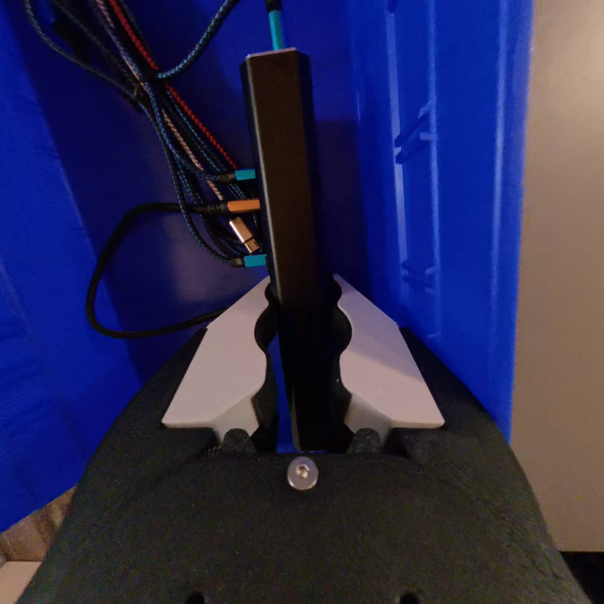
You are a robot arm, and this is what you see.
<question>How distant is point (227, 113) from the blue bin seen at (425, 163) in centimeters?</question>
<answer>12.0 cm</answer>
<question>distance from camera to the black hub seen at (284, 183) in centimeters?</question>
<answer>9.4 cm</answer>
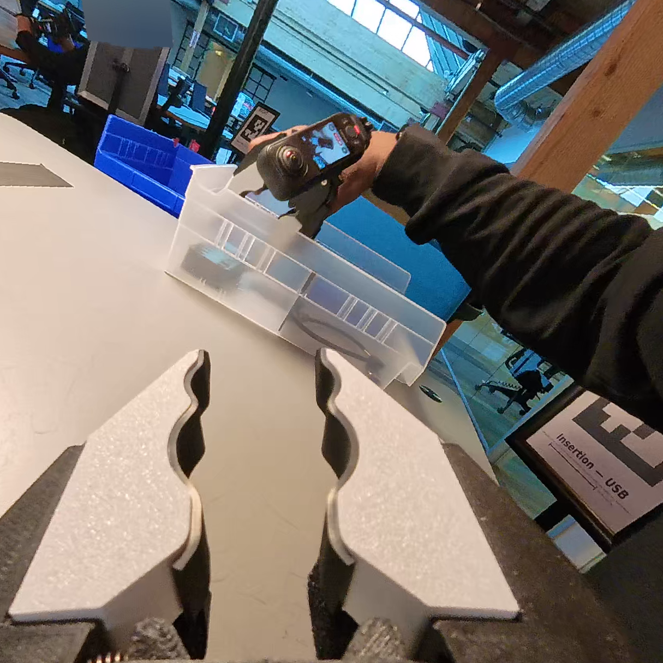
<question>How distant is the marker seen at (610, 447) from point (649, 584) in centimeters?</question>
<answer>47.0 cm</answer>
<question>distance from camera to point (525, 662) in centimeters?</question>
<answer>5.5 cm</answer>
